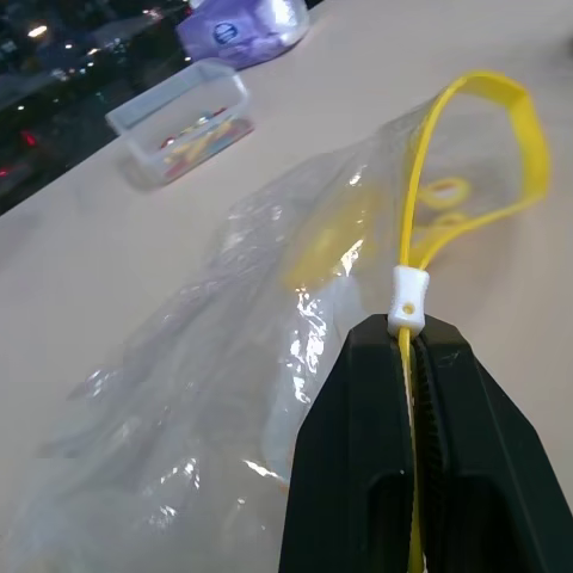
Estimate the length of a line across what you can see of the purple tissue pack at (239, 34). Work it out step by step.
Physical size ≈ 13.1 cm
Opposite edges: (178, 34), (303, 34)
Size in pixels = 303 - 178 = 125 px
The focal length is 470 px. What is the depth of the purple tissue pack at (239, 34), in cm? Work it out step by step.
Depth = focal length × physical size / size in pixels = 470 × 13.1 / 125 = 49.3 cm
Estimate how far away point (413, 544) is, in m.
0.07
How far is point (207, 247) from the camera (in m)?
0.25
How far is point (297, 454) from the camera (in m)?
0.06
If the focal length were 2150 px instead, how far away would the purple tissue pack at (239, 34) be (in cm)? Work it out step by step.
Depth = focal length × physical size / size in pixels = 2150 × 13.1 / 125 = 225.3 cm
